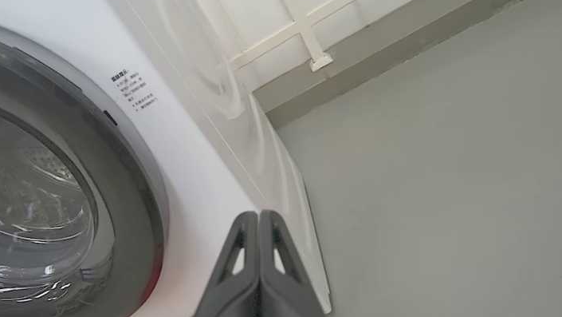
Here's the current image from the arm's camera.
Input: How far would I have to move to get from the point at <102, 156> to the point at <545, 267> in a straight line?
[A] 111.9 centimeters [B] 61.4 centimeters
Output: B
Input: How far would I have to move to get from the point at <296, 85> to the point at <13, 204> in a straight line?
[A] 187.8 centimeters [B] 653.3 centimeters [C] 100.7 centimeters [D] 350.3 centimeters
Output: C
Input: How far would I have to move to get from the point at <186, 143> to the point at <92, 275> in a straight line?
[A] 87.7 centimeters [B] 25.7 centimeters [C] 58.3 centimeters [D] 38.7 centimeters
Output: B
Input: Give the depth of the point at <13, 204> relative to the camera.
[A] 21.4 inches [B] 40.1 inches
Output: A
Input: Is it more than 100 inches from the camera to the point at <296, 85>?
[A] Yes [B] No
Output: B
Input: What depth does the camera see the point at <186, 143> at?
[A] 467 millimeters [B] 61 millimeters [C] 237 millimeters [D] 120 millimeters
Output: A
